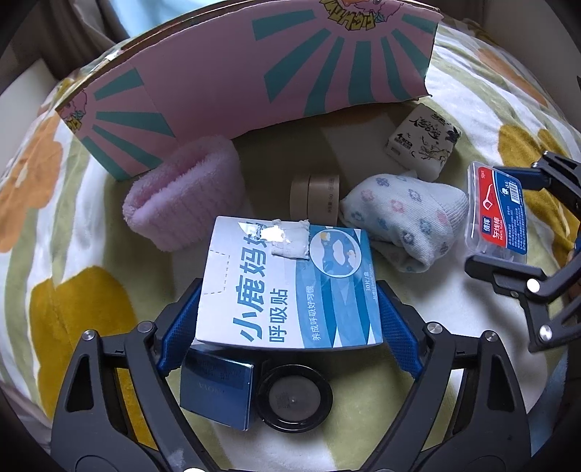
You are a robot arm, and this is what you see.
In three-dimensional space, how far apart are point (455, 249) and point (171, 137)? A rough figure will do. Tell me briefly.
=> 22 cm or so.
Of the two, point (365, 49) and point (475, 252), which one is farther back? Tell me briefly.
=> Looks like point (365, 49).
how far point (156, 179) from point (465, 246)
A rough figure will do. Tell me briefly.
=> 20 cm
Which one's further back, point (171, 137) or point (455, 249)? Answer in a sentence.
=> I'd go with point (171, 137).
